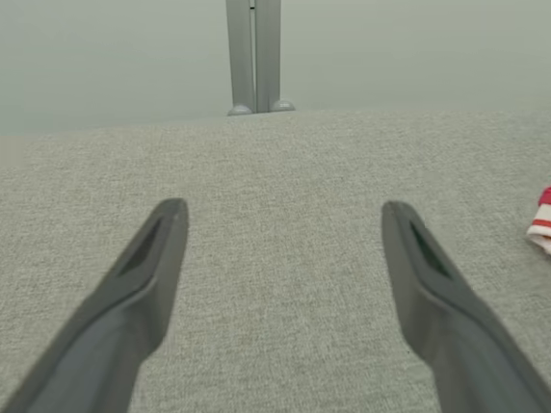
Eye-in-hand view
What's the distance to the point at (210, 85) from the camera position (millimeters)?
695 mm.
Is the camera closer to the point at (16, 123) than to the point at (72, 264)?
No.
how far away is the point at (417, 18) from the camera in this shot
Report lengths in millimeters.
695 mm.
For this image, determine the depth of the point at (327, 402). Report lengths in millimeters.
175 mm.
Q: distance between the point at (72, 264) and the point at (417, 18) (millimeters)?
638 mm.
